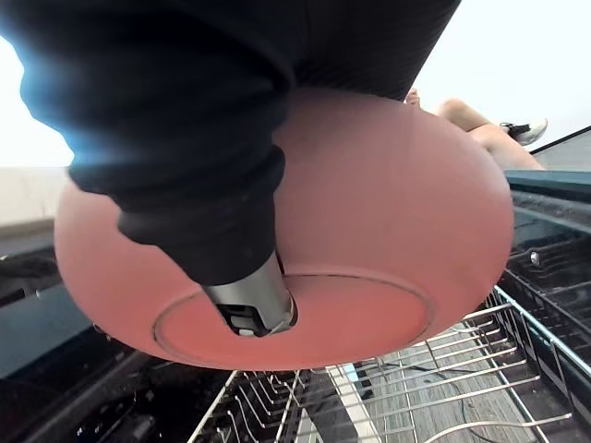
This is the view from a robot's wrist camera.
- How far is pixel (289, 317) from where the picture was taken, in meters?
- The depth is 0.100 meters.
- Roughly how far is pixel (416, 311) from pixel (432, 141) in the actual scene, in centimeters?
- Best guess: 7.5 centimeters.
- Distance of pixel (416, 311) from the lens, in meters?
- About 0.125 meters from the camera.
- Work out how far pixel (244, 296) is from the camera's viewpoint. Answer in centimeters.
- 8.0 centimeters from the camera.
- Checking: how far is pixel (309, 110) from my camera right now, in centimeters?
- Its depth is about 7.8 centimeters.
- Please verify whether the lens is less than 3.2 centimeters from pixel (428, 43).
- no
